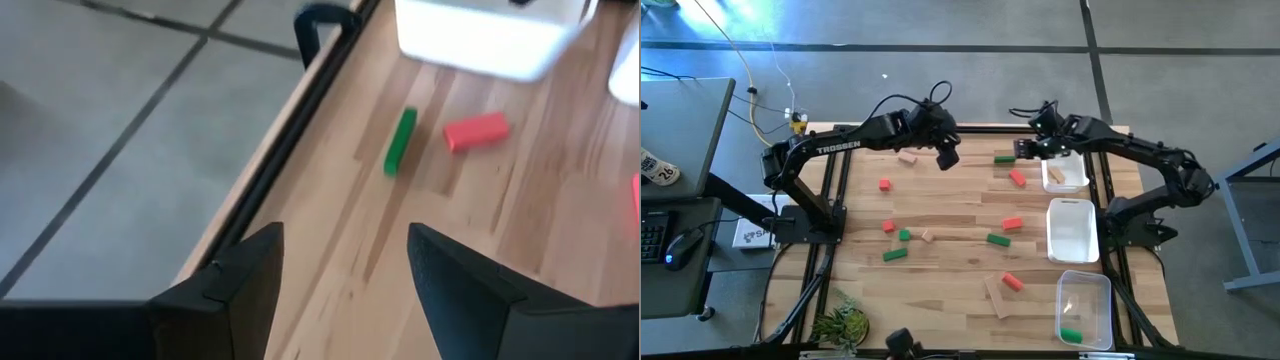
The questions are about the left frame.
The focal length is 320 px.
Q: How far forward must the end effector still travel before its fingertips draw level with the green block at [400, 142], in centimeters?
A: That'd be 24.2 cm.
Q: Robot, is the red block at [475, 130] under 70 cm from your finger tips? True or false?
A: true
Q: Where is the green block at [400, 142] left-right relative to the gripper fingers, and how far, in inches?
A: Something like 2.9 in to the right.
